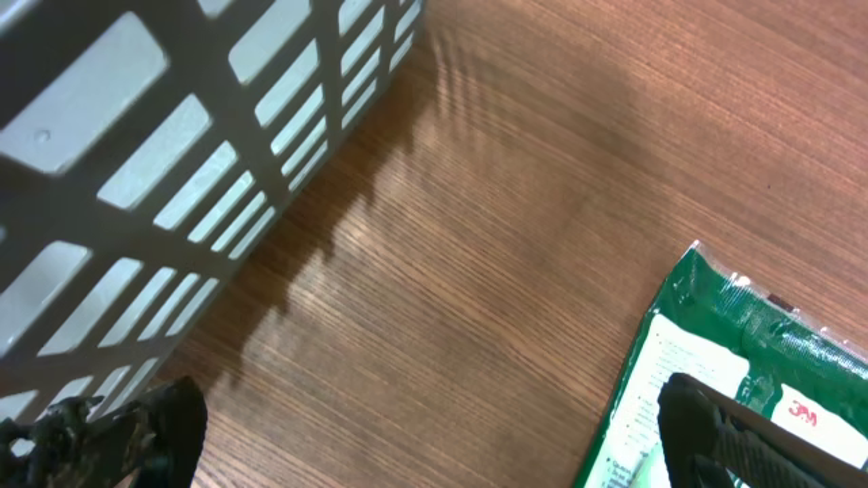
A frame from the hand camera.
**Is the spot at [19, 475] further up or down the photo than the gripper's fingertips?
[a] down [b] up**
[a] down

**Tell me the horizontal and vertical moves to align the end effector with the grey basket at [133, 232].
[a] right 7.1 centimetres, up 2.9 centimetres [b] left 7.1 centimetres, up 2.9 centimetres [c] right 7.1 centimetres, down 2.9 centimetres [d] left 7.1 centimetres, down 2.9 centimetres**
[b] left 7.1 centimetres, up 2.9 centimetres

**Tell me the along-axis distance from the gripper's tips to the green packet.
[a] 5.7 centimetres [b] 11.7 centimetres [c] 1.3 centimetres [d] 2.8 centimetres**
[b] 11.7 centimetres

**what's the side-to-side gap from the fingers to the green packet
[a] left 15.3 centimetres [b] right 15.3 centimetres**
[b] right 15.3 centimetres

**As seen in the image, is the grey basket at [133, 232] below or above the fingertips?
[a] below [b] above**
[b] above

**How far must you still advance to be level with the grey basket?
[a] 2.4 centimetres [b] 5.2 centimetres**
[a] 2.4 centimetres

